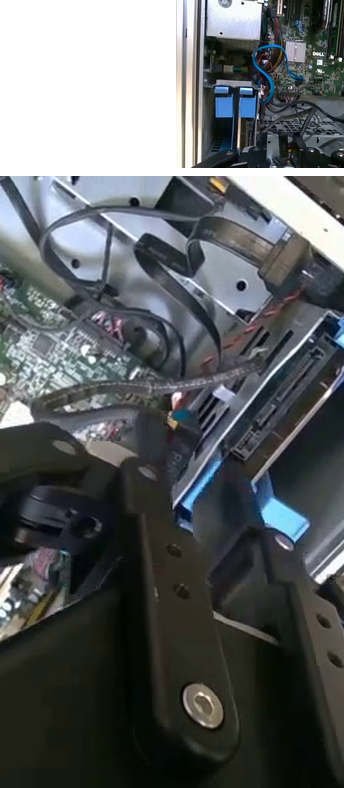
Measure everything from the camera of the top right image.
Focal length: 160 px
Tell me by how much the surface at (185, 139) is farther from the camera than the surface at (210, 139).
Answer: 9.0 cm.
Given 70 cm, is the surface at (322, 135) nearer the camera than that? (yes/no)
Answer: Yes.
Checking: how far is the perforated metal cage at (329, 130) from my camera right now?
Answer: 31.5 cm.
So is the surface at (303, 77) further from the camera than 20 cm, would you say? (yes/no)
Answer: Yes.
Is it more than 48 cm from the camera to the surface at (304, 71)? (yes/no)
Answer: No.
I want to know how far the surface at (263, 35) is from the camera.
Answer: 31.6 cm.
